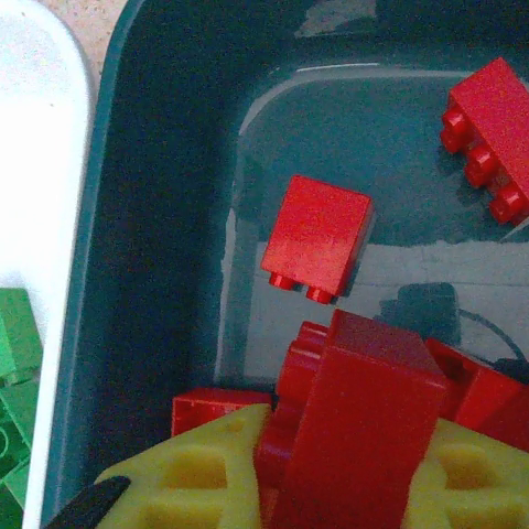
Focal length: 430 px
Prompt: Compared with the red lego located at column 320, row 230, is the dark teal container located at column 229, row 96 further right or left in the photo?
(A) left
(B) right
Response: (A)

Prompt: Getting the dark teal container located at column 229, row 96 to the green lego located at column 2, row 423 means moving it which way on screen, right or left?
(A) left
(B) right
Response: (A)

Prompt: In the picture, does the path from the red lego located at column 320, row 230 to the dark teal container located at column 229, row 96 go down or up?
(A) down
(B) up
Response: (B)

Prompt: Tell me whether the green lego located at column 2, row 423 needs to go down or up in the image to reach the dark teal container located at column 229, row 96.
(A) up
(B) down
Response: (A)

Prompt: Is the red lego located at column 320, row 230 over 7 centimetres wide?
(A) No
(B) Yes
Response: (A)

